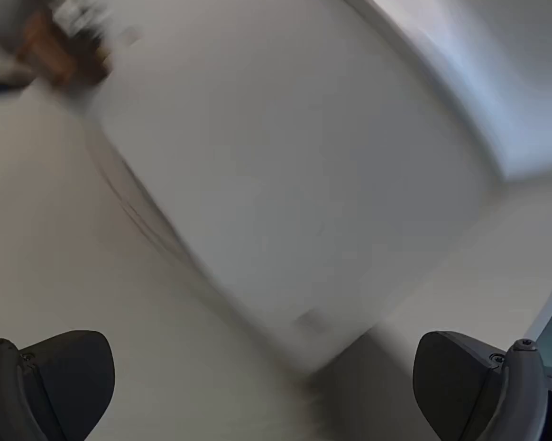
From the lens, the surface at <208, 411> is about 0.56 metres away.
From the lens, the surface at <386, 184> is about 1.46 metres away.
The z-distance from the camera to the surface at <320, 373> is 1.42 metres.
